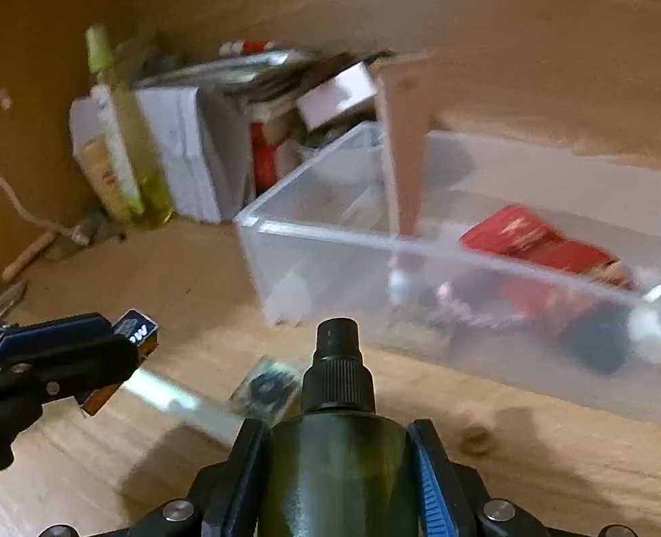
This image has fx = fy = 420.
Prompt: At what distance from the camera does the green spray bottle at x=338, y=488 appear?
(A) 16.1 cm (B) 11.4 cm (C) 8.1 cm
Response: (C) 8.1 cm

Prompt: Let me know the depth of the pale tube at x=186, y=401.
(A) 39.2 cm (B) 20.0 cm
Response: (B) 20.0 cm

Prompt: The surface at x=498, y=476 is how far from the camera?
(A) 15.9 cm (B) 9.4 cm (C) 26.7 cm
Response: (A) 15.9 cm

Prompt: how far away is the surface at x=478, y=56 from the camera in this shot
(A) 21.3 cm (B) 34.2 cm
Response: (B) 34.2 cm

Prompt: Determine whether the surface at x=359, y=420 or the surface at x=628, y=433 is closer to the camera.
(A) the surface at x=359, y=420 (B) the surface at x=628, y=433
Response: (A) the surface at x=359, y=420

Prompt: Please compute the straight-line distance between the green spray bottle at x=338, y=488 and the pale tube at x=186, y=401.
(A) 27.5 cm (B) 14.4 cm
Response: (B) 14.4 cm

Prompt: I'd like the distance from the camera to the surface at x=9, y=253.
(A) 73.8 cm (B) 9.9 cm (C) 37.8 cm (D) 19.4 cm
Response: (C) 37.8 cm

